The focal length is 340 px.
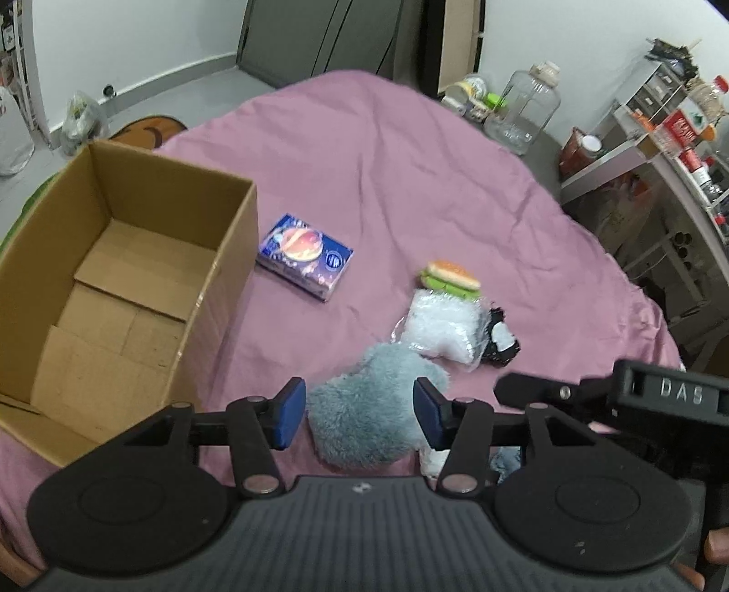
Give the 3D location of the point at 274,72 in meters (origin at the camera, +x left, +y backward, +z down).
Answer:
(0.379, -1.198, -1.009)

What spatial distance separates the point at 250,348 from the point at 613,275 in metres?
0.56

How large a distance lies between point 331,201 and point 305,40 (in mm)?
1160

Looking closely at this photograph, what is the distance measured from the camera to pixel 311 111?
0.40 metres

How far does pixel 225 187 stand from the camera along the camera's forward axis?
0.21 metres

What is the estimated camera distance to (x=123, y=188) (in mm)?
214

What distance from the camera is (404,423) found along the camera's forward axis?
18.7cm

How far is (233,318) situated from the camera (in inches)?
10.12

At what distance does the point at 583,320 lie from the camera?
384 millimetres

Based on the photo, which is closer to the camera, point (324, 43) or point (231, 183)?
point (231, 183)

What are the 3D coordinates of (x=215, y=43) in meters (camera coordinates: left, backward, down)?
(0.628, -1.044, -1.122)

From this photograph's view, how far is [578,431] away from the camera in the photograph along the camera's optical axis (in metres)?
0.07

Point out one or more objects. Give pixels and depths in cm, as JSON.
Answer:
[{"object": "fluffy grey-blue plush", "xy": [365, 410], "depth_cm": 18.7}, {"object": "toy burger", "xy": [451, 278], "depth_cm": 30.9}, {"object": "pink sheet", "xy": [410, 160], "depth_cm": 41.5}, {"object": "blue tissue pack", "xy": [304, 257], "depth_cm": 27.8}]

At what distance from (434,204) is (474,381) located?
0.22m

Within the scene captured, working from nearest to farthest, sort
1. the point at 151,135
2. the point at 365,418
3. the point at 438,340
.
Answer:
the point at 365,418 → the point at 438,340 → the point at 151,135

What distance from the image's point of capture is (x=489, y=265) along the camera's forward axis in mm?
373

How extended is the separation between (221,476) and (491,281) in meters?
0.33

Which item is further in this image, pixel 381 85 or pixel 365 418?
pixel 381 85
